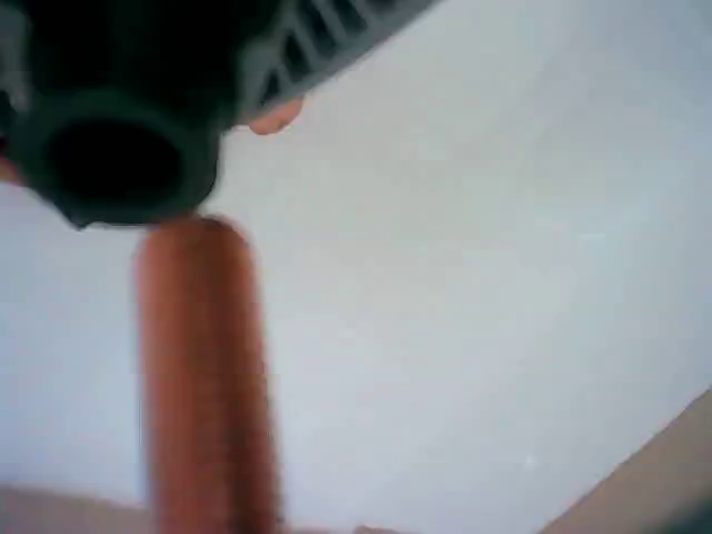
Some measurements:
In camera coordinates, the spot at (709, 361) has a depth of 21cm.
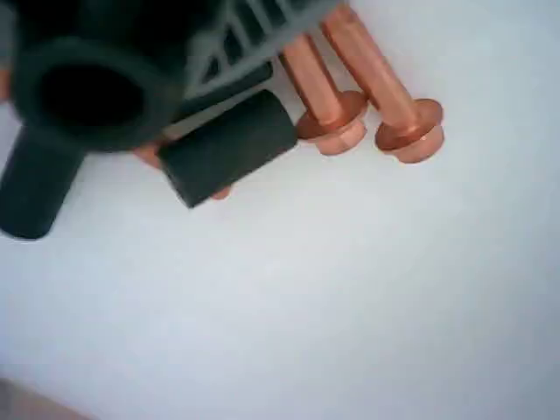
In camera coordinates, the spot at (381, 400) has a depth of 20cm.
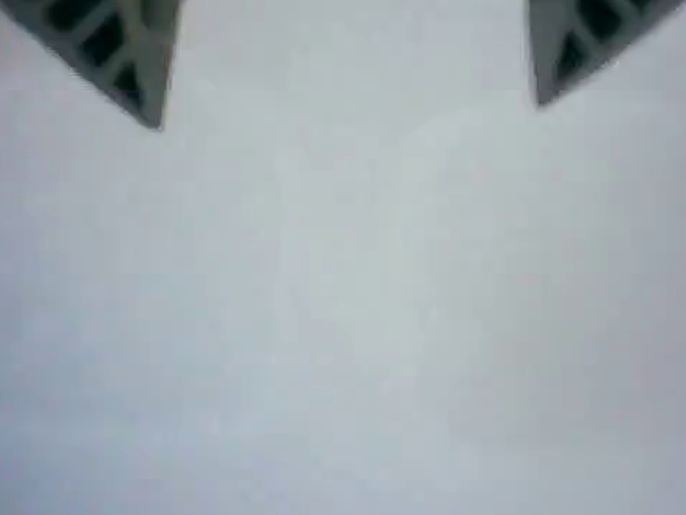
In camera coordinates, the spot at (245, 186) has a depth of 20cm.
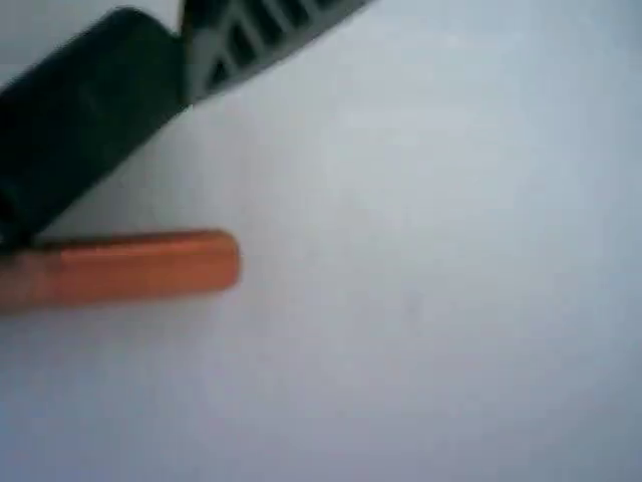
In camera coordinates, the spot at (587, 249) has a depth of 16cm.
